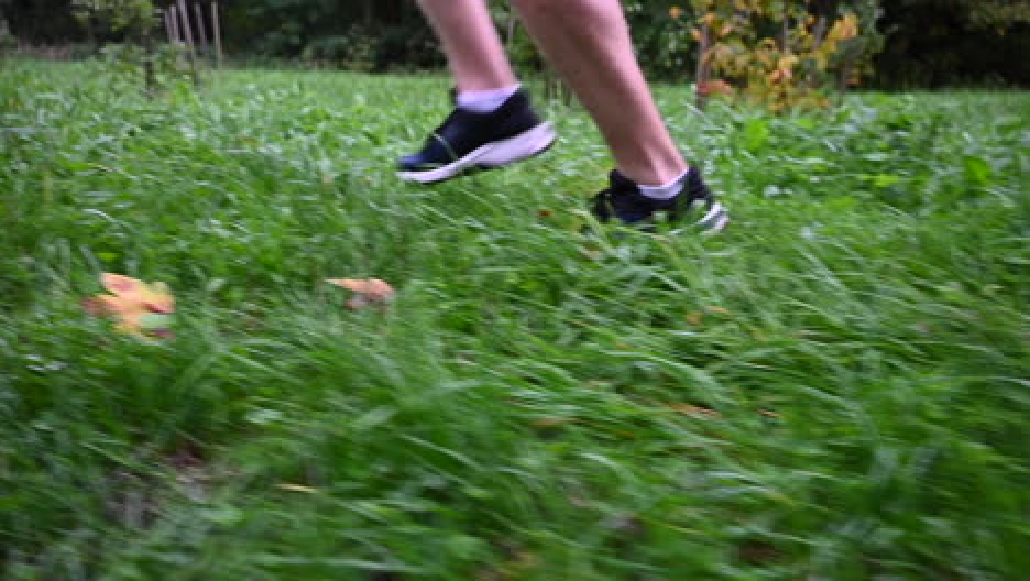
Question: Range to the black running shoe near x=480, y=141?
Answer: 2.39 metres

Question: distance the shoe sole near x=491, y=155 and the orange leaf on grass near x=135, y=307
Answer: 0.71 metres

Question: Distance from camera: which is greater, the shoe sole near x=491, y=155 or the orange leaf on grass near x=135, y=307?
Answer: the shoe sole

Question: Which of the white ankle sock near x=485, y=97 and the fallen yellow leaf near x=366, y=291 is the camera farther from?
Answer: the white ankle sock

Question: how much deeper in the frame is pixel x=619, y=75 than pixel x=469, y=496
Answer: 0.71 metres

Question: Calculate the distance from the black running shoe near x=480, y=141 to pixel x=469, y=496.
Answer: 0.93 metres

Question: i need the depth for pixel x=234, y=414
Answer: 1.75 metres

